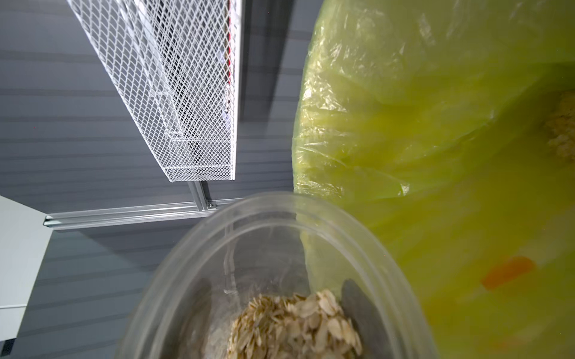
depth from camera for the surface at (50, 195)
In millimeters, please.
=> approx. 553 mm
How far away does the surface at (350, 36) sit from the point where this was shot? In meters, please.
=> approx. 0.132 m
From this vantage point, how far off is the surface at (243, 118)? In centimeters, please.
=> approx. 41.5 cm
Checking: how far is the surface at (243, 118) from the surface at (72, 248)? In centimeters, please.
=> approx. 69.0 cm
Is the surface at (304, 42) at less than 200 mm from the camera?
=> no
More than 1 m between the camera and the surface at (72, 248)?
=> no
